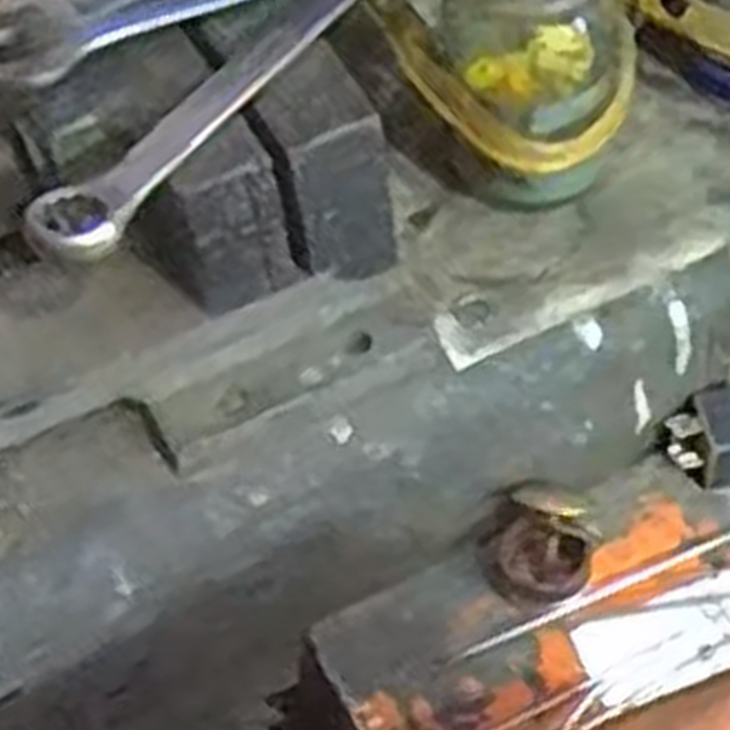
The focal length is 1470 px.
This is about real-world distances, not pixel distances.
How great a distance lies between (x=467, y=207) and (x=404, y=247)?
0.033 meters

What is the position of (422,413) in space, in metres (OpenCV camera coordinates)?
(0.020, 0.017, 0.509)

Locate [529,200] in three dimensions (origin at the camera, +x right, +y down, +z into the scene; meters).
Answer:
(0.062, -0.062, 0.553)

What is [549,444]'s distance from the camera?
1.761 ft

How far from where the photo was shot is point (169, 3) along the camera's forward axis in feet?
1.599

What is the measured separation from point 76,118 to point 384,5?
0.464ft

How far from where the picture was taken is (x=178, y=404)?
0.502 metres

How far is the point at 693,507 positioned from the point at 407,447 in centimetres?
12.6

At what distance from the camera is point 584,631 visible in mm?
523

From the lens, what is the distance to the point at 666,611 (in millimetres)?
522

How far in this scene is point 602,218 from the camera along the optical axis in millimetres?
549

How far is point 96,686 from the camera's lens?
506 mm

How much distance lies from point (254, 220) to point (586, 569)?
0.177 m

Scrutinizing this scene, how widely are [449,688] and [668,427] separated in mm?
133

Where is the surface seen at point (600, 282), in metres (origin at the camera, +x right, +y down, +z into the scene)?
(0.086, -0.030, 0.529)

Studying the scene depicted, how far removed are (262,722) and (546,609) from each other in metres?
0.120

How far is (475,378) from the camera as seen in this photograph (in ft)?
1.684

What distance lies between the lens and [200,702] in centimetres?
53.5
